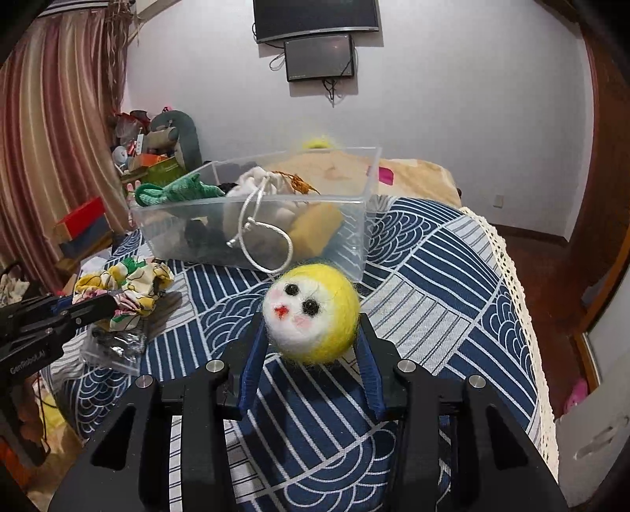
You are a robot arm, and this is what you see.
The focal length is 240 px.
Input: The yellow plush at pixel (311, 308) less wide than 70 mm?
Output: yes
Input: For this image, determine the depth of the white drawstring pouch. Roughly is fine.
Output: roughly 161 mm
